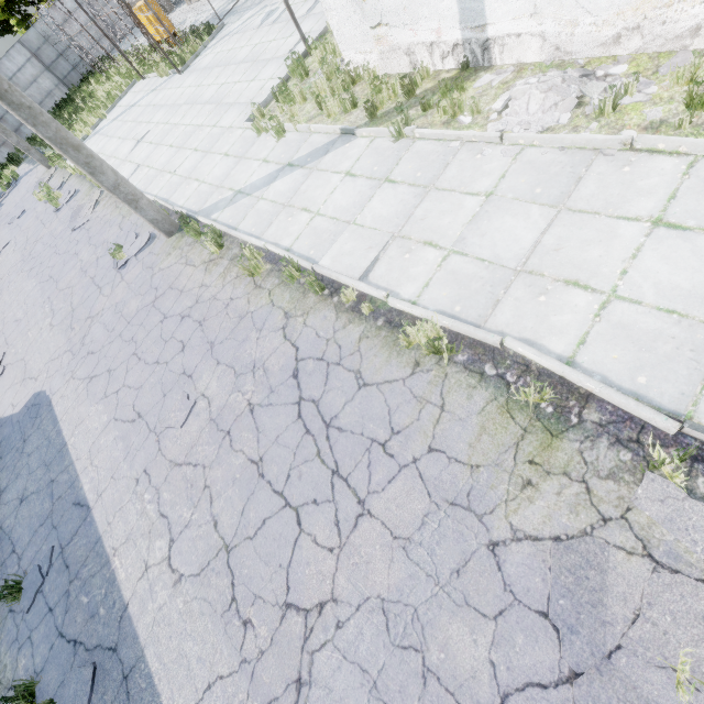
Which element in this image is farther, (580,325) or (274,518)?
(274,518)

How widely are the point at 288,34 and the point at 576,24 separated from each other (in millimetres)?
10316

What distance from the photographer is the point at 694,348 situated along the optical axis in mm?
3252

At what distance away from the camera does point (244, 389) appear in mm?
5578

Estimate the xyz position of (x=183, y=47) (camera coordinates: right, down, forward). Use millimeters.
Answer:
(-8035, -14473, 16750)

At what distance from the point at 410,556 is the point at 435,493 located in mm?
654

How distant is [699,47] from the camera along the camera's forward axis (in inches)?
180

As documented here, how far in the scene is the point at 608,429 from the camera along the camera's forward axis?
10.7 ft

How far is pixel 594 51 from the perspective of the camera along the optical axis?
5.27 m

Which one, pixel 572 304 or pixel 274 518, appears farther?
pixel 274 518

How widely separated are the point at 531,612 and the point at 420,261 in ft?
13.6

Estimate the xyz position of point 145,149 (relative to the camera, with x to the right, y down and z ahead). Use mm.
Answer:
(-7796, -7671, 13305)

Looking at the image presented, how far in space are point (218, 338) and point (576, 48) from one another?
7.40m

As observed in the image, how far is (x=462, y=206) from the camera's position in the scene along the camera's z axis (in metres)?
5.21

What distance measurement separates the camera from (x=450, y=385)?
4.12m

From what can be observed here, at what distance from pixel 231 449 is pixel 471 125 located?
6460 millimetres

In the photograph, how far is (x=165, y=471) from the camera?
5578 millimetres

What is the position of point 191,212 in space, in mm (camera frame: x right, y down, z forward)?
(-4021, -3496, 8844)

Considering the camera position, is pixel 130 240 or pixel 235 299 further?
pixel 130 240

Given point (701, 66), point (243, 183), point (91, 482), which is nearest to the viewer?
point (701, 66)

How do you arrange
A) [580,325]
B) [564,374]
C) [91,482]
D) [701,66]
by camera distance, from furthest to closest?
[91,482]
[701,66]
[580,325]
[564,374]

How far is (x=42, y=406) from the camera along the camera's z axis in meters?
8.27

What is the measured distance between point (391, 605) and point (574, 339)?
330cm
